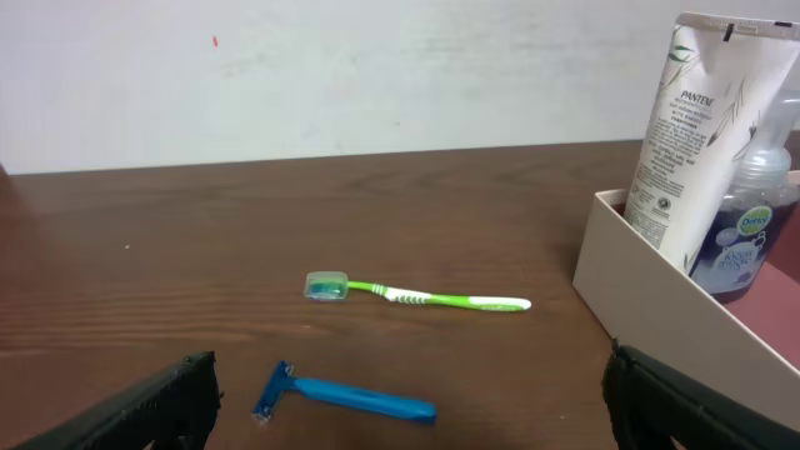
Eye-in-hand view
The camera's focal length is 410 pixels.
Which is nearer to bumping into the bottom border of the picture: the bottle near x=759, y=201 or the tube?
the bottle
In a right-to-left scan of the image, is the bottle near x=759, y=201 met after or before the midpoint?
before
